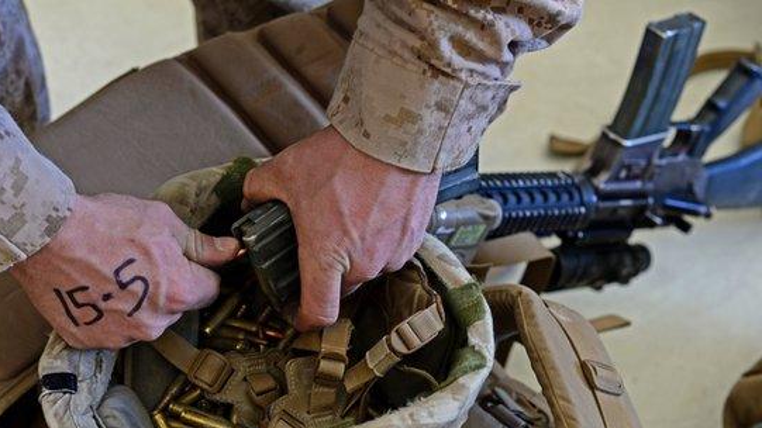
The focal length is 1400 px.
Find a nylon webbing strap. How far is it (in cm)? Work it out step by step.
Location: (330, 366)
Edge pixels: (319, 413), (342, 318)
Size in pixels = √((342 − 319)² + (413 − 318)²) = 98 px
True size ≈ 8.3 cm
Distance from the camera = focal length × true size ÷ size in pixels = 1400 × 8.3 ÷ 98 = 118.6 cm
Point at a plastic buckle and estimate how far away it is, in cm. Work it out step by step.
Location: (414, 331)
Edge pixels: (393, 348), (437, 317)
Size in pixels = √((437 − 393)² + (348 − 317)²) = 54 px
True size ≈ 4.4 cm
Distance from the camera = focal length × true size ÷ size in pixels = 1400 × 4.4 ÷ 54 = 114.1 cm
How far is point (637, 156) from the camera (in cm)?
168.2
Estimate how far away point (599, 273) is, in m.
1.727
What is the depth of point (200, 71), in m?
1.510
